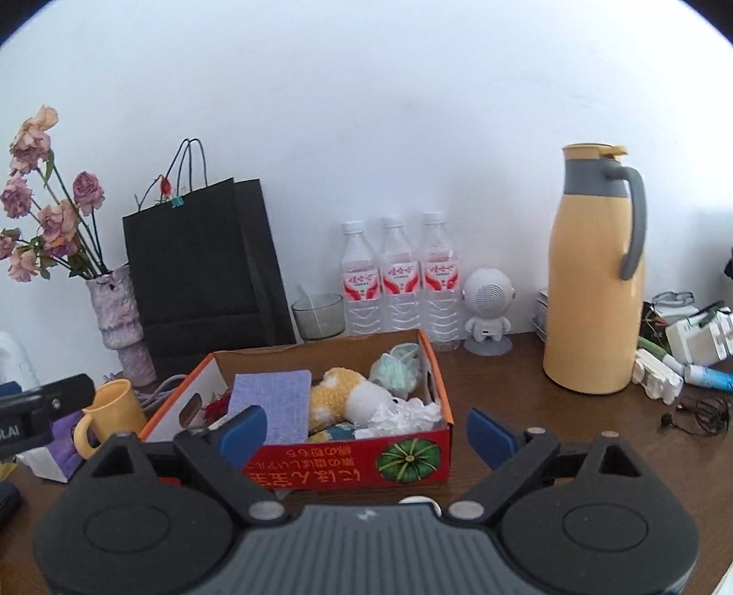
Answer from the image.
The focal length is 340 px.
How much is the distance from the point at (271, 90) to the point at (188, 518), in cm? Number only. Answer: 62.1
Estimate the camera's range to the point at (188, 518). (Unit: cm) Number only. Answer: 4.8
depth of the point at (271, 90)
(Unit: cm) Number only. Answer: 46.1
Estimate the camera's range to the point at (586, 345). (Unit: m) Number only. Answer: 0.362
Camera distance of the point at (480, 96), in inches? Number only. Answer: 17.5
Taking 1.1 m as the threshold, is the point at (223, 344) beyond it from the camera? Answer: No.
